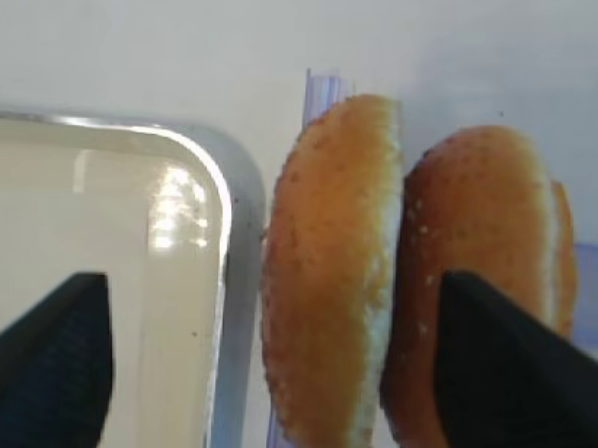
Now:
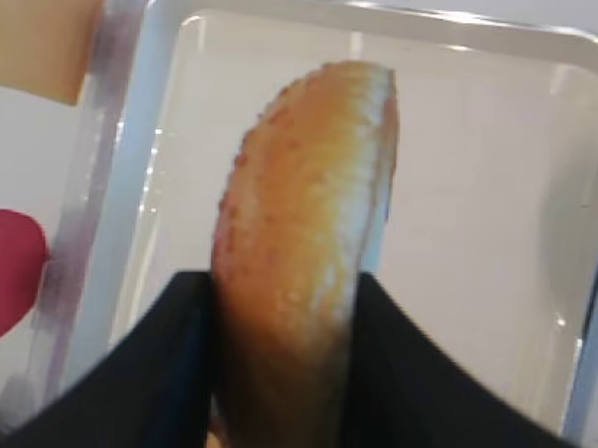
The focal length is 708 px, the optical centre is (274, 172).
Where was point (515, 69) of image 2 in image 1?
[92, 167]
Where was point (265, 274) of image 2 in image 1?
moved
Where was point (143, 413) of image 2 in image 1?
on the gripper
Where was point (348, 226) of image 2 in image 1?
moved
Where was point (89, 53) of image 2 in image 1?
out of view
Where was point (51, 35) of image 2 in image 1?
out of view
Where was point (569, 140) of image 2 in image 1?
[166, 251]
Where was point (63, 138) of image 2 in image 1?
out of view
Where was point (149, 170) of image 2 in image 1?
out of view
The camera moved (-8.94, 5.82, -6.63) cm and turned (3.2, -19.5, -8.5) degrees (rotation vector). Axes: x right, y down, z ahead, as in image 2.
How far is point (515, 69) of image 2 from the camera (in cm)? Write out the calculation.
In image 1: (92, 167)
Lens distortion: small
Without the rotation = (92, 167) rotated by (-3.2, 19.5, 8.5) degrees = (336, 198)
Shift in x = 336 - 515 = -179 px
Pixels from centre = 336 - 274 = 62 px
Depth = (focal length * move right - pixels from centre * move ahead) / shift = (708 * (-8.94) - 62 * (-6.63)) / (-179) = (-6329.52 - (-411.06)) / (-179) = -5918.46 / (-179) = 33.1 cm
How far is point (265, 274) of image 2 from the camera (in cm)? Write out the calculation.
In image 1: it moved, so can't triangulate
Estimated depth: about 10.8 cm
